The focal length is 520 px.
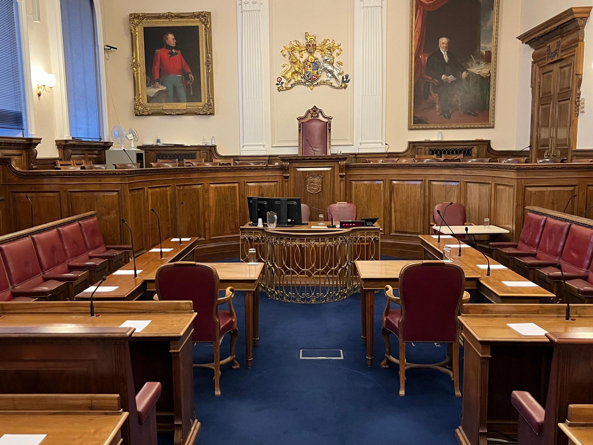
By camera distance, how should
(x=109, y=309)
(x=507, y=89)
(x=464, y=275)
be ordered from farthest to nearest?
(x=507, y=89), (x=464, y=275), (x=109, y=309)

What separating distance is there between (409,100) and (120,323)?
9095mm

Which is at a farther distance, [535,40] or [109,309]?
[535,40]

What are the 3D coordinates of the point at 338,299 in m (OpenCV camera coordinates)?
(0.48, 0.88, 6.00)

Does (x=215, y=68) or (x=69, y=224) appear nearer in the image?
(x=69, y=224)

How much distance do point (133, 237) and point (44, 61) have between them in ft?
12.5

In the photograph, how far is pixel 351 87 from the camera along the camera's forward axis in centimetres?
1075

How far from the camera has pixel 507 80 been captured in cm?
1046

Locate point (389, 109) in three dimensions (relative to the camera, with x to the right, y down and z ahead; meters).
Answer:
(1.88, -2.31, 10.82)

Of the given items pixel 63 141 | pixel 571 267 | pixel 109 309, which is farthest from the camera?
pixel 63 141

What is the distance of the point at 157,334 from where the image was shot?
2.72 meters

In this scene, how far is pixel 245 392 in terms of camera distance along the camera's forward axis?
3.73 m

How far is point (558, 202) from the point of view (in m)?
6.43

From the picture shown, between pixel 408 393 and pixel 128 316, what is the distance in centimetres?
200

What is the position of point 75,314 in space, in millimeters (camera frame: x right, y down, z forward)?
(-1292, 539, 2997)

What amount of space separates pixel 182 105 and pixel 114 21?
220 centimetres

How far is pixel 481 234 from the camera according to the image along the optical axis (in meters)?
6.72

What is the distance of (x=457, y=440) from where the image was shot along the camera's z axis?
10.1ft

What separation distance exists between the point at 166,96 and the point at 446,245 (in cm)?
736

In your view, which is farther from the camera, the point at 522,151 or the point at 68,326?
the point at 522,151

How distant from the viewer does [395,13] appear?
10599 millimetres

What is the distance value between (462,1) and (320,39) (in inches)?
111

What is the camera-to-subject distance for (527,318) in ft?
9.77
